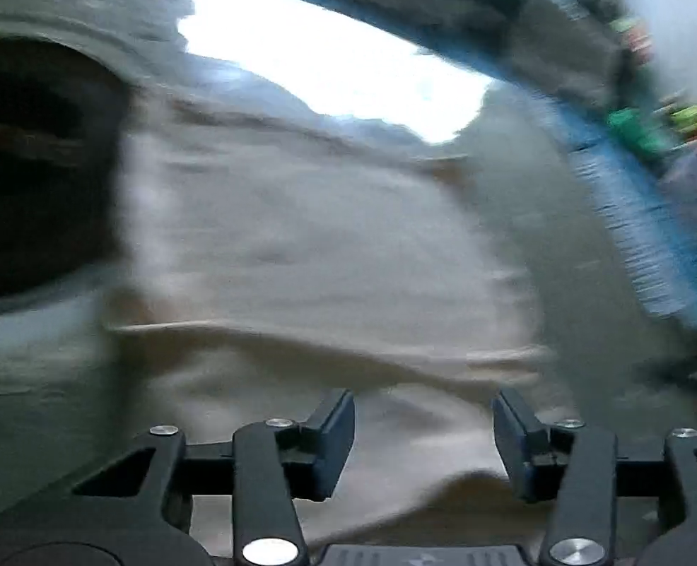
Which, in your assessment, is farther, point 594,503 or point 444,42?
point 444,42

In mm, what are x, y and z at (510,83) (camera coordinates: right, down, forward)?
(569, -720, 1730)

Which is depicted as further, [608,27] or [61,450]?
[608,27]

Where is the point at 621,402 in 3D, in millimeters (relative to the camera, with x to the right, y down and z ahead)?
(216, 98, 374)

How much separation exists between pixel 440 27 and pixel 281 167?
1693mm

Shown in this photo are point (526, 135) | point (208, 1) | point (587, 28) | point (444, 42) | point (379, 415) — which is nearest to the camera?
point (379, 415)

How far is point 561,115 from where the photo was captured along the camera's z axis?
5.755ft

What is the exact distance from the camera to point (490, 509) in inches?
9.79

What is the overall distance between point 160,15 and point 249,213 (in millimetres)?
243

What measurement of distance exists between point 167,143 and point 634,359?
0.418m

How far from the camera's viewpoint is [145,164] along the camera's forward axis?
28.8cm

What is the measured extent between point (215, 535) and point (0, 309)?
14.2 cm

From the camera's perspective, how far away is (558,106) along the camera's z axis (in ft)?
5.974

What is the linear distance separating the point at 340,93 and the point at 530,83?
65.39 inches

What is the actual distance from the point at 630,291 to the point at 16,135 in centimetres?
55.7

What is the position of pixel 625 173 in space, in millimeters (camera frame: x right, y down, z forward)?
(1006, -404, 1701)

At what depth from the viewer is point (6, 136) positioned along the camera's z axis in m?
0.260

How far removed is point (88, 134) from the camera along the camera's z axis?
0.960 ft

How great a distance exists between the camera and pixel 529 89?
1.775m

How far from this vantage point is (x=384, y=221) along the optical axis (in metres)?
0.361

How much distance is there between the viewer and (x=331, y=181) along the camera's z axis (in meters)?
0.360

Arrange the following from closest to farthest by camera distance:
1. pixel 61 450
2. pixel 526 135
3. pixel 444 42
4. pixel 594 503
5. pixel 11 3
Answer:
pixel 594 503
pixel 61 450
pixel 11 3
pixel 526 135
pixel 444 42

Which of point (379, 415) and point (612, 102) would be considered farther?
point (612, 102)
